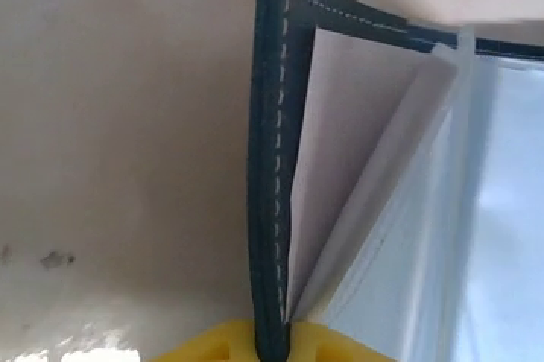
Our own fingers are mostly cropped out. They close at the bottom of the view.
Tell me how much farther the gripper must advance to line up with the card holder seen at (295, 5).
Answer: 2.1 centimeters
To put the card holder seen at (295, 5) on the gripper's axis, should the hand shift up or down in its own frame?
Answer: up
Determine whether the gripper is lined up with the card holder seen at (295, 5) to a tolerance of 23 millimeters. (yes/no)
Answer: no
